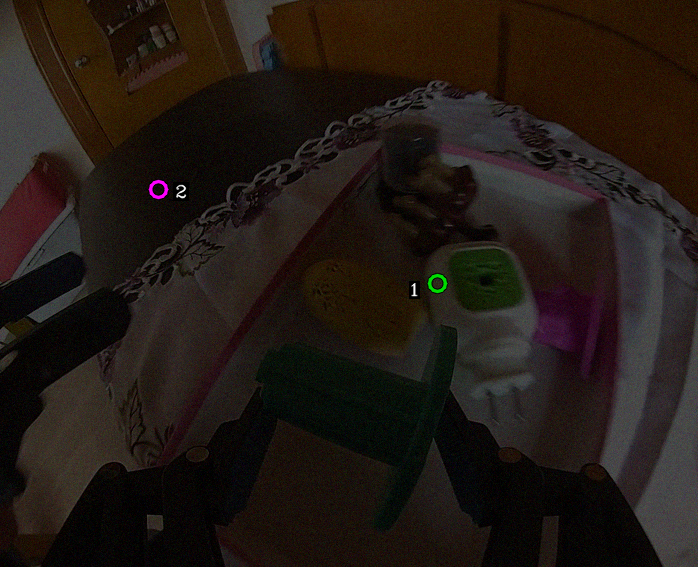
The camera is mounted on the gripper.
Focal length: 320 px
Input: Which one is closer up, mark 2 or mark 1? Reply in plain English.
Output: It's mark 1.
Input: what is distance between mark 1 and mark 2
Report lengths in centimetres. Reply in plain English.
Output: Around 38.9 centimeters, point to point.
